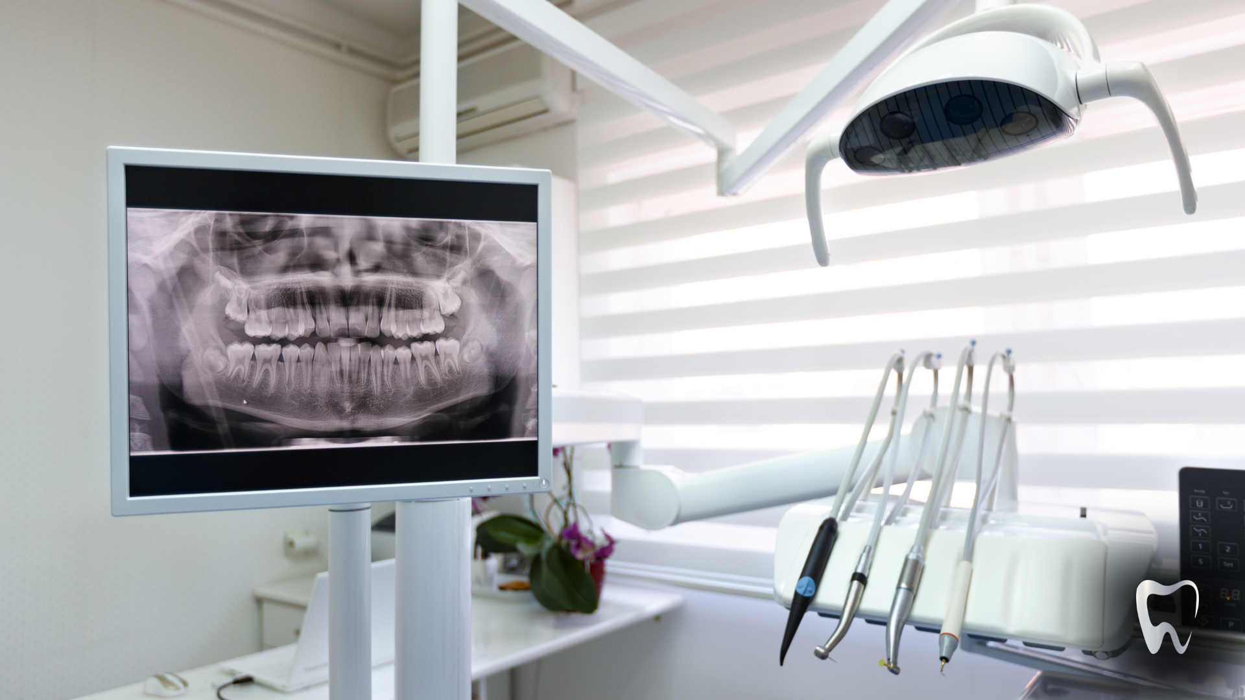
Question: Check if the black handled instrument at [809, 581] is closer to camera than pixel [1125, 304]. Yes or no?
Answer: yes

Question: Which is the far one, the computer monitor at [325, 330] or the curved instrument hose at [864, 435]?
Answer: the curved instrument hose

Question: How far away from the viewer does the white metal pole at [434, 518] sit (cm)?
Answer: 111.7cm

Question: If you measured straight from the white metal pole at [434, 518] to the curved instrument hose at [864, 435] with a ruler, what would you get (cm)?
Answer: 52.2cm

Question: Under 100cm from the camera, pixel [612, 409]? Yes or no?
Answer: no

